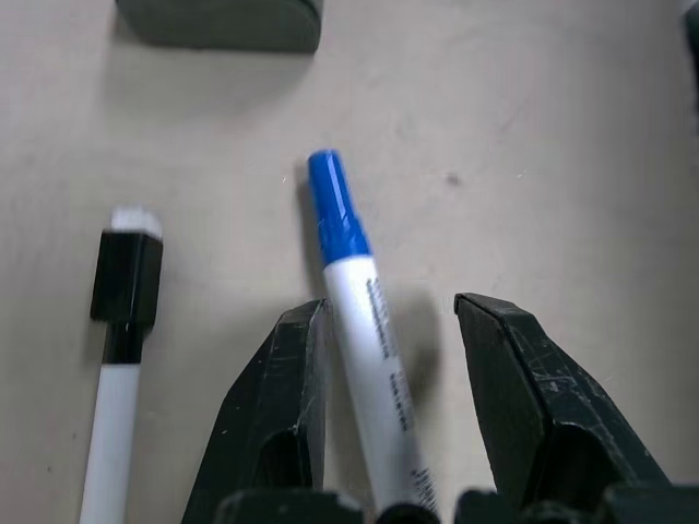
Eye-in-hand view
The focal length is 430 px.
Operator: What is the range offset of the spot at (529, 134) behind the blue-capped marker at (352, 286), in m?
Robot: 0.029 meters
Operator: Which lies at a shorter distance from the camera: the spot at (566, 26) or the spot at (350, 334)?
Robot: the spot at (350, 334)
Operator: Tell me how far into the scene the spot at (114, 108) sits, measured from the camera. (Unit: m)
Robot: 0.136 meters
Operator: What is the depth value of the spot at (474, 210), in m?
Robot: 0.132 meters
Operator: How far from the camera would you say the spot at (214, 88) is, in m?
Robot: 0.138 meters
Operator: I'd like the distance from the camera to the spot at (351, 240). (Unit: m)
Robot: 0.114 meters
